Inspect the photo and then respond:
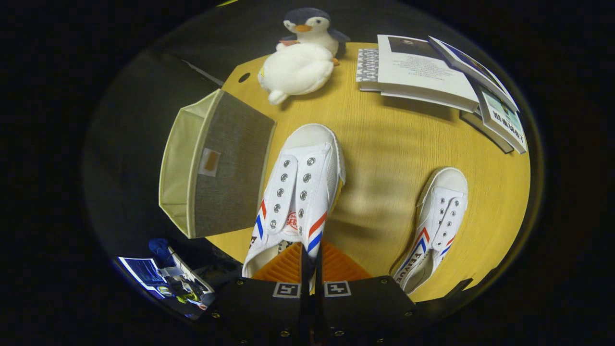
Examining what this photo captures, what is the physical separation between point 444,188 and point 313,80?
30.8 centimetres

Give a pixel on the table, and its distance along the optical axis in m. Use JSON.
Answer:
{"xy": [384, 144], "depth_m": 0.252}

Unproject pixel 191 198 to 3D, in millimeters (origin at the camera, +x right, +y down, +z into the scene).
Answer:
(-167, 30, 169)

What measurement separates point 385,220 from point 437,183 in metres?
0.114

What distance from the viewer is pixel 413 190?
0.742ft

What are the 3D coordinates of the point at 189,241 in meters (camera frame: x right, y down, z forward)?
(-0.917, 0.529, 0.809)

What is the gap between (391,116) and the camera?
9.80 inches

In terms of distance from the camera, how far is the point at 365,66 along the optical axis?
0.770 feet

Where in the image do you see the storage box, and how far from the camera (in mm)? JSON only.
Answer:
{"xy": [216, 163], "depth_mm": 207}

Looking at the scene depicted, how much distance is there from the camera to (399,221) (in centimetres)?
23.1

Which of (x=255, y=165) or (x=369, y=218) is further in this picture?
(x=255, y=165)

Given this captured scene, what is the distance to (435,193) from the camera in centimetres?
18.0

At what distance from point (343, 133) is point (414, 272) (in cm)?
32.5

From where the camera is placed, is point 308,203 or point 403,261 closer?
point 308,203

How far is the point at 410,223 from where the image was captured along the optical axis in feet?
0.730

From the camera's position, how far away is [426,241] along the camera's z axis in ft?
0.552

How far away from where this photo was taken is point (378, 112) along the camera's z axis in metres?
0.259

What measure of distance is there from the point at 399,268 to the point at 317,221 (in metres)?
0.204

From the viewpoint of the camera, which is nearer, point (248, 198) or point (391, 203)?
point (391, 203)
